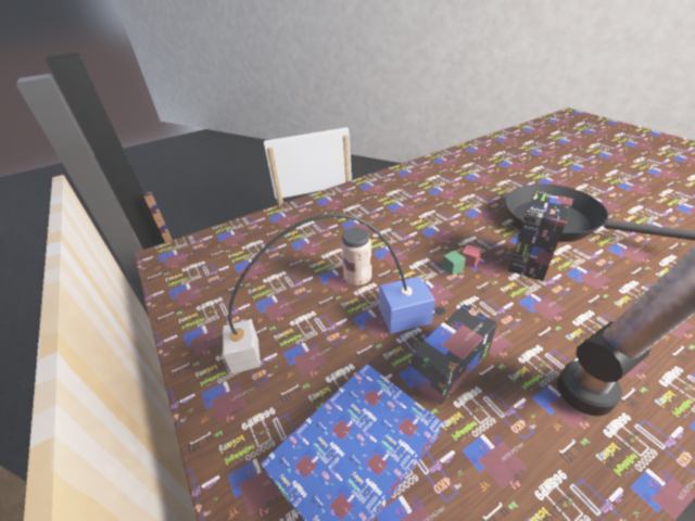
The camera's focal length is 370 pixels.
(1) Let me know the depth of the block at pixel column 453, row 263. A rough figure will do.
Solution: 81 cm.
(2) What is the distance between the box at pixel column 452, row 352 and the jar at pixel column 356, row 255, measured point to point? A rough figure will do.
Solution: 28 cm.
(3) What's the spatial distance between the point at column 294, row 491 and the pan at pixel column 582, row 214? A rough figure will do.
Solution: 96 cm.
(4) Estimate the distance that separates the block at pixel column 453, row 263 and the point at column 245, row 372. A rough figure will do.
Solution: 48 cm.
(5) Can you tell if the jar at pixel column 356, row 255 is more than 40 cm away from the camera?
Solution: Yes.
(6) Relative to the camera, is the pan at pixel column 582, row 214 nearer than the point at column 294, row 491?
Solution: No.
(7) If I'm looking through this camera, how far away is the box at pixel column 452, row 352? A rough figure will do.
Solution: 58 cm.
